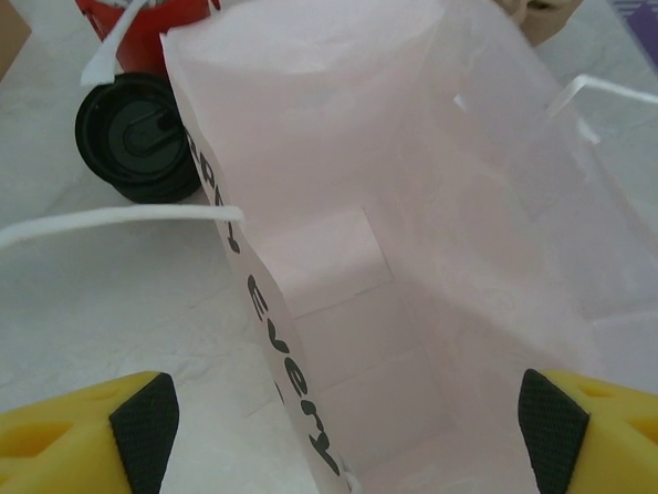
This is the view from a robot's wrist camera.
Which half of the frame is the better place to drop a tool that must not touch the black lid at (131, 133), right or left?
Right.

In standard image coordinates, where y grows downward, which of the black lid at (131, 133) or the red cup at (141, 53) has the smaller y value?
The red cup.

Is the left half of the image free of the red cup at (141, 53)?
No.

